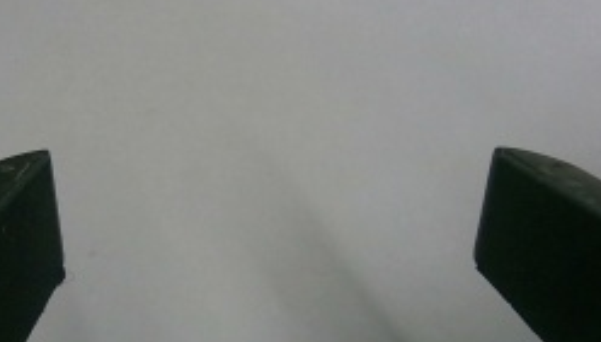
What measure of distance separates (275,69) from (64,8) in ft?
0.381

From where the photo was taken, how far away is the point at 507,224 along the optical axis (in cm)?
9.9

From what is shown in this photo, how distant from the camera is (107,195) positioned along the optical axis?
0.182m

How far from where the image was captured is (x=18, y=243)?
7.7 cm

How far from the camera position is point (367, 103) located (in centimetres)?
19.0

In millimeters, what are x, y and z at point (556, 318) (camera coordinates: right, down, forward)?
(40, 23, 88)

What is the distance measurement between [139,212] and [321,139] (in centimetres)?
6.7

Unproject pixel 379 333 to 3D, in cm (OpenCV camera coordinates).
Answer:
(2.1, 4.5, 14.7)

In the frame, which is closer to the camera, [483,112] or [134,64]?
[483,112]

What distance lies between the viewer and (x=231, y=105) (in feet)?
0.646

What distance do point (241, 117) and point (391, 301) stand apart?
0.278 feet

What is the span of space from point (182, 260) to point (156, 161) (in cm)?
4.2

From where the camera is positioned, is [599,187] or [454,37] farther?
[454,37]

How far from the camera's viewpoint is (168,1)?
0.769 ft

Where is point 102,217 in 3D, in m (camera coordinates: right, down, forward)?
(-0.069, 0.016, 0.177)

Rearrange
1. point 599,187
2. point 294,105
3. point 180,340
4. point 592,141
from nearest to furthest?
point 599,187 → point 180,340 → point 592,141 → point 294,105

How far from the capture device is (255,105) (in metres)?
0.195

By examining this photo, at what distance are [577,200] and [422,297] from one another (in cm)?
7.4

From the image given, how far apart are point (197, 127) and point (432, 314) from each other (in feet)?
0.338

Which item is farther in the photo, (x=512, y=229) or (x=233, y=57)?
(x=233, y=57)

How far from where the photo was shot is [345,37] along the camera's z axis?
20.8 centimetres

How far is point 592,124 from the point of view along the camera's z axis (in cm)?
17.5

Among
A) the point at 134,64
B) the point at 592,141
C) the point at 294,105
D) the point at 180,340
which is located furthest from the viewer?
the point at 134,64
